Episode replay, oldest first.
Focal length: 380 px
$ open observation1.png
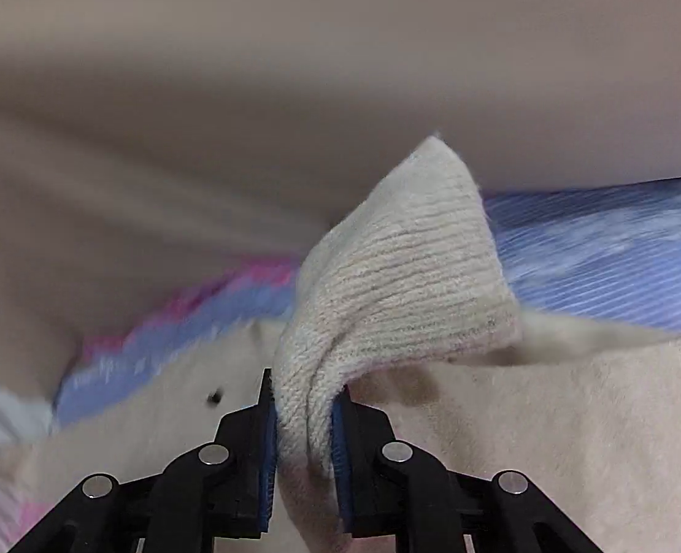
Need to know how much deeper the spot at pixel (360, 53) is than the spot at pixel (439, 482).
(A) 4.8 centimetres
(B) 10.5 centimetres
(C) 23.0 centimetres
B
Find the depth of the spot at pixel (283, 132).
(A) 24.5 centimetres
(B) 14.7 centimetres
A
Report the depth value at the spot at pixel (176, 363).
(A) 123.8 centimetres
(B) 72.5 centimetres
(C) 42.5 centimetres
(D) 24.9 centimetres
C
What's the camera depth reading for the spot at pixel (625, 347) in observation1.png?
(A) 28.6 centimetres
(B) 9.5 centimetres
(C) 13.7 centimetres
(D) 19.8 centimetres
D
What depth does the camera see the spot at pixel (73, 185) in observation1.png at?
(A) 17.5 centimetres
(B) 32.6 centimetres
B
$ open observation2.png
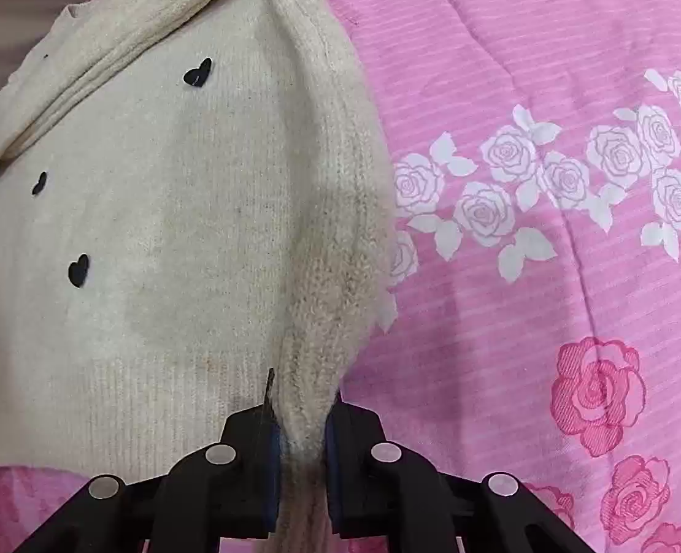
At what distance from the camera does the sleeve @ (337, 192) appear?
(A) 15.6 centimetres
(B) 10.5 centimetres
B
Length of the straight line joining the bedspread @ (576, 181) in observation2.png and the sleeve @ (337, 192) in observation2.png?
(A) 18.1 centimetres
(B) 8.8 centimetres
B
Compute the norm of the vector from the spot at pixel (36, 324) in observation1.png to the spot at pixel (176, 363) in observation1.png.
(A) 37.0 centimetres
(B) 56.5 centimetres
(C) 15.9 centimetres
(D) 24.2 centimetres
A
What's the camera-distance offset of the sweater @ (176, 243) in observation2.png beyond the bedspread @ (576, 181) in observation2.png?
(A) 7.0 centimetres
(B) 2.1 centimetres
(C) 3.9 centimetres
C
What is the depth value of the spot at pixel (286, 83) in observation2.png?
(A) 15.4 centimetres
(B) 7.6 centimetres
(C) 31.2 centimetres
A
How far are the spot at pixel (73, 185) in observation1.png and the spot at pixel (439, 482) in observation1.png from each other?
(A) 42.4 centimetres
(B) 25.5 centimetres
A
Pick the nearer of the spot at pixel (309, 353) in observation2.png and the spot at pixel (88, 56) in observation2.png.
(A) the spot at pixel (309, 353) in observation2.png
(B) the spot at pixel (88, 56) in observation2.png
A
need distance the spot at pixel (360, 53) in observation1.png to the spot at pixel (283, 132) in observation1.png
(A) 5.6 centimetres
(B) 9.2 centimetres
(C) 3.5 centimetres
B
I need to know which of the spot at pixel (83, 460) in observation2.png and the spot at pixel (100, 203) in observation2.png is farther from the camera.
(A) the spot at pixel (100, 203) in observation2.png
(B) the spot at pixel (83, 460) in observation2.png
A
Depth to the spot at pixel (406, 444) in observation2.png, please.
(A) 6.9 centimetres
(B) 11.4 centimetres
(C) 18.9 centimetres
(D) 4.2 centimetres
B
